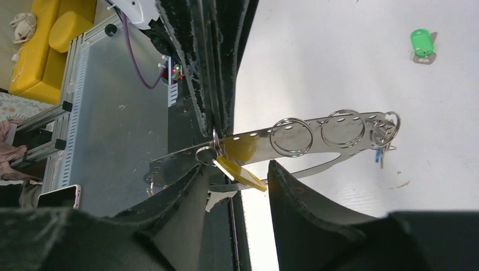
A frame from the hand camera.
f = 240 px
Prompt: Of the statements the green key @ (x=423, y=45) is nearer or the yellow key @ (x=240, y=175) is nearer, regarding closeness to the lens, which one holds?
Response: the yellow key is nearer

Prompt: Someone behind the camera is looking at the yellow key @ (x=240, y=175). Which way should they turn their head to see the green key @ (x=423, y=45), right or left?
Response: right

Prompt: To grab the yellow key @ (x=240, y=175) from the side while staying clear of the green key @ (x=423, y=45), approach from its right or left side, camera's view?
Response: left

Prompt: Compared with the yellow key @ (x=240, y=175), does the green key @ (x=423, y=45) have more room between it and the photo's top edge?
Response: no

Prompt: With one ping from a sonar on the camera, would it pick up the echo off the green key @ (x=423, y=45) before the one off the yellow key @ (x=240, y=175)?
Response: no

